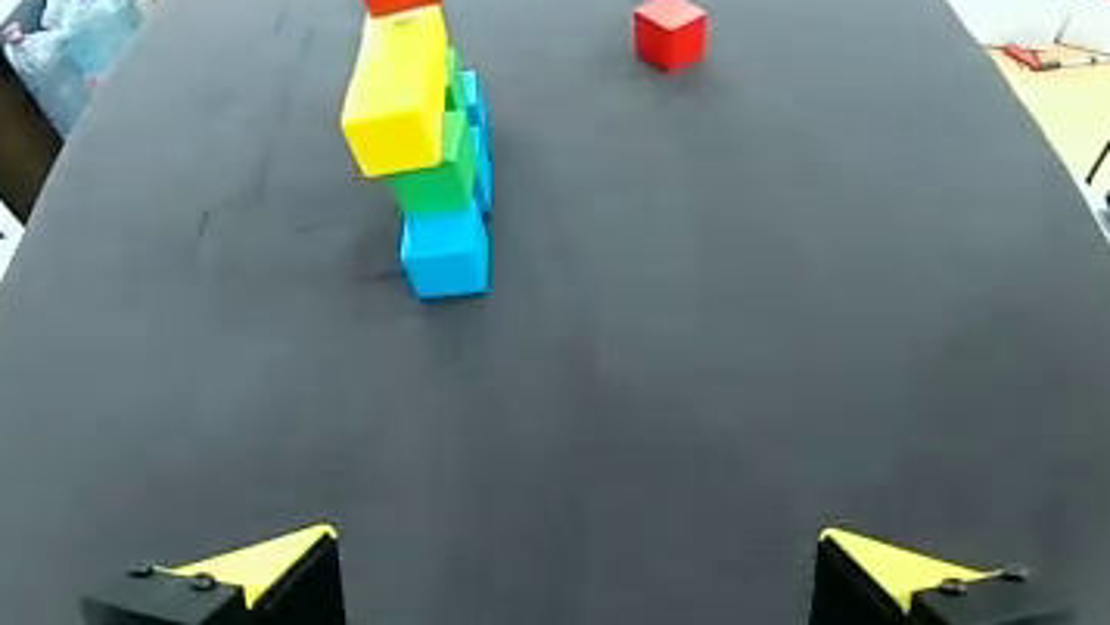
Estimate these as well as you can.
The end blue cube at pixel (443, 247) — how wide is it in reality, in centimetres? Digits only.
3
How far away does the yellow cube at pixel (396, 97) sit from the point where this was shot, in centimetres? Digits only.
23
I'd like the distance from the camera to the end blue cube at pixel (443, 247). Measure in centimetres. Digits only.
26
